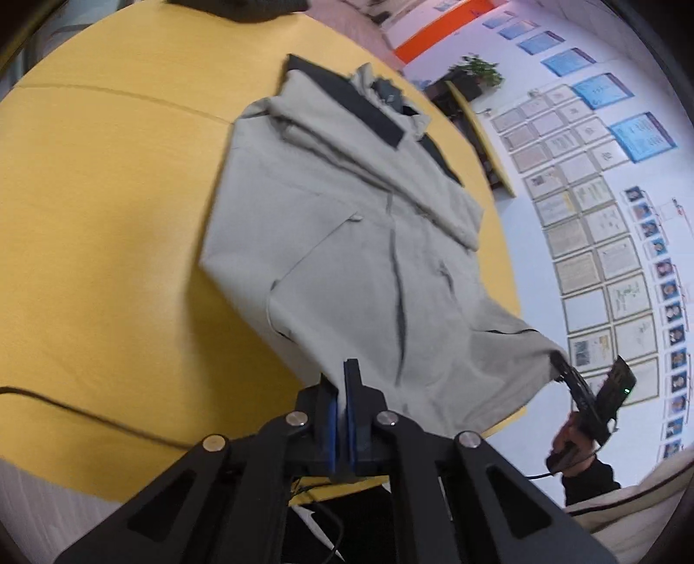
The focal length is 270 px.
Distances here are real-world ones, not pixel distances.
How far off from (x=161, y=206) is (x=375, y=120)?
16.38 inches

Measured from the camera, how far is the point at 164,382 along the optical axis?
0.545 feet

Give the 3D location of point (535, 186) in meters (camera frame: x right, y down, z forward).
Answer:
(1.504, -0.842, 1.469)

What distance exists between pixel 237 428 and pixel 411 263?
30.6 cm

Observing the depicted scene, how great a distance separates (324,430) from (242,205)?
0.742 ft

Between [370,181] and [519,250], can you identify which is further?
[519,250]

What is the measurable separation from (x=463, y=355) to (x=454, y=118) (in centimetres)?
258.6

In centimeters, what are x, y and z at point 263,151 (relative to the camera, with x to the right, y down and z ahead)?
(-8.8, -17.2, 27.1)

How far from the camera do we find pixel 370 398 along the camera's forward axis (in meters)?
0.09

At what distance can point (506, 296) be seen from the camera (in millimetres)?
718

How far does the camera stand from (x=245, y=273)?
0.21 meters

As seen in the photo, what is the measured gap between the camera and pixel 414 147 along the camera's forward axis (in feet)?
1.63

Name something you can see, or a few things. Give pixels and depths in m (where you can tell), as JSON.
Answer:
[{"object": "yellow table", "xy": [108, 217]}, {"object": "grey-green jacket", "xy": [355, 243], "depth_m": 0.313}, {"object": "black cable", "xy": [86, 416]}]

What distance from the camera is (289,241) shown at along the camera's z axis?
259mm

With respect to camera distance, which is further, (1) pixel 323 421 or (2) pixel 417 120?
(2) pixel 417 120

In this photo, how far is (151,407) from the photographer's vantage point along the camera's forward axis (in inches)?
6.08

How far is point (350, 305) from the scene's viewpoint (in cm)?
28.2
